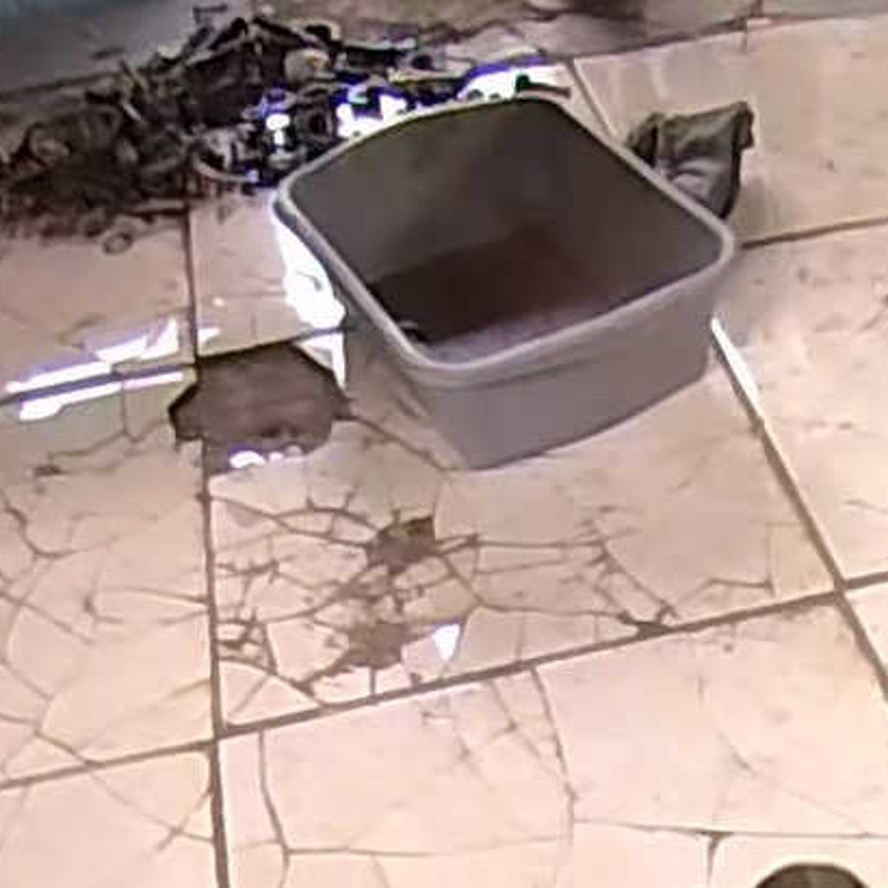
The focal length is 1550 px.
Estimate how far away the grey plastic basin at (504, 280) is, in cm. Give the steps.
Endpoints: (407, 117), (630, 417)
Real span ≈ 28.8 cm
Apparent span = √((630 − 407)² + (417 − 117)²) = 374 px
Depth = focal length × real span / apparent span = 1550 × 28.8 / 374 = 119.4 cm
